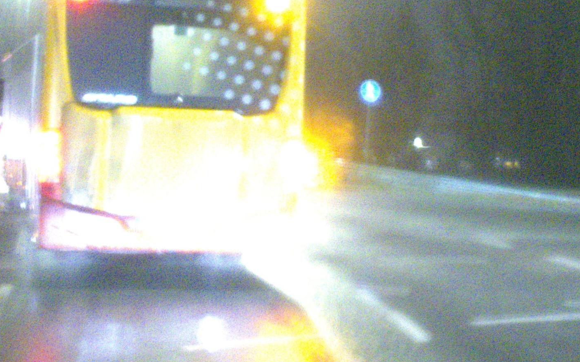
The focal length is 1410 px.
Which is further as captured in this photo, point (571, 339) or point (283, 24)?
point (283, 24)

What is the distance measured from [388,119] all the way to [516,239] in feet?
66.9

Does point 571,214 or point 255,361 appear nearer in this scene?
point 255,361

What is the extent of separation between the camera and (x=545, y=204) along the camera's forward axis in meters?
29.0

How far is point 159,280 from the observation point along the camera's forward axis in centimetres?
1309

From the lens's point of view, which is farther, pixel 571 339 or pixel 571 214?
pixel 571 214

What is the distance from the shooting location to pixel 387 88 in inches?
1638

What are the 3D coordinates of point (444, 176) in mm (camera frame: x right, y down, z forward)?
(3463, -97, 31540)

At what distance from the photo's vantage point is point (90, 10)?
12.8 metres

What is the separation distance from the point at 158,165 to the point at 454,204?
57.1ft

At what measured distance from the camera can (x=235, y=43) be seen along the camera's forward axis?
13.0 metres

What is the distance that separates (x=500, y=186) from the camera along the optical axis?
30.7 metres

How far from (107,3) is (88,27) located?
276 millimetres

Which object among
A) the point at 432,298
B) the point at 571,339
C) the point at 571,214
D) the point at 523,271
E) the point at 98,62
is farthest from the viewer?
the point at 571,214

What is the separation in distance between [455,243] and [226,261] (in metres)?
8.24

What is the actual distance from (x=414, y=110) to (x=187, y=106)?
95.1 ft

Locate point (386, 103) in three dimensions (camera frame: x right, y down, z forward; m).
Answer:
(2.85, -2.29, 41.64)

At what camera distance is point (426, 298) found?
1369 centimetres

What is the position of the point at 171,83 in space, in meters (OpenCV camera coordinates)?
(-1.09, -0.88, 12.91)

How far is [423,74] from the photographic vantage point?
4148 centimetres

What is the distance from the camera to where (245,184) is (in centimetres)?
1307

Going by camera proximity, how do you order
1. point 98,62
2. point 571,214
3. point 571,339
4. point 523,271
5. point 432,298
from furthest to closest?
1. point 571,214
2. point 523,271
3. point 432,298
4. point 98,62
5. point 571,339

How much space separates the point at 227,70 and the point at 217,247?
163 cm
